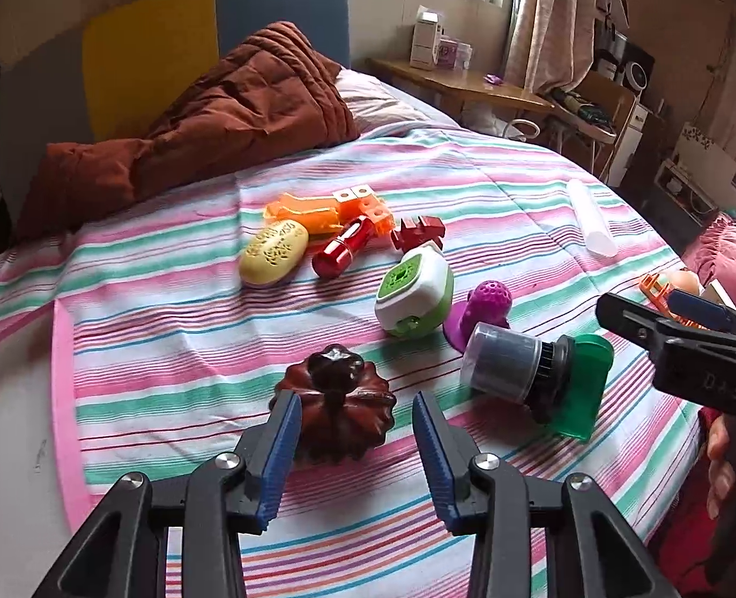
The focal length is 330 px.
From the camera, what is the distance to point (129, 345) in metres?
0.194

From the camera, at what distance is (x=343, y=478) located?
0.158 m

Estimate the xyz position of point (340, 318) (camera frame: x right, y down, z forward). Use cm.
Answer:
(-2.0, 1.4, 23.6)

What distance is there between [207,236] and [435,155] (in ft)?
1.048

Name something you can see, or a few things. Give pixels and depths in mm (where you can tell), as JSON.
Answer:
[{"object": "grey-capped green dispenser", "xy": [541, 375], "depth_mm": 168}, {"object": "dark brown fluted lid", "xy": [334, 408], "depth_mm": 146}, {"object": "green-and-white bottle", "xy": [415, 292], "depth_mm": 196}, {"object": "purple perforated cup", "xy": [482, 311], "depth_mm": 213}, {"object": "yellow oval case", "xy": [274, 252], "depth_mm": 239}, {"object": "pink-edged white box", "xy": [64, 365]}]

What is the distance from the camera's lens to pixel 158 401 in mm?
170

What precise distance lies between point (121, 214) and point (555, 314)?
46.3 cm

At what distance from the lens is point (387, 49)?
103.1 cm

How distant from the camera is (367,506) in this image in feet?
0.489

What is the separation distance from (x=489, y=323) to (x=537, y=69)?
62.35 inches

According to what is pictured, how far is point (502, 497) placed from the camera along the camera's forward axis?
61 millimetres

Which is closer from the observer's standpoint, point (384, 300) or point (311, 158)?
point (384, 300)

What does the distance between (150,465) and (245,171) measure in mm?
334

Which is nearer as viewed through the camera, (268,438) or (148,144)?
(268,438)

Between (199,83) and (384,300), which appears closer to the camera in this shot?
(384,300)

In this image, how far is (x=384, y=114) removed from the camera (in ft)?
1.669

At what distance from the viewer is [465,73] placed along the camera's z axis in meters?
1.008

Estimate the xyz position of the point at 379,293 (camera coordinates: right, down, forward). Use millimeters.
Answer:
(8, -3, 222)
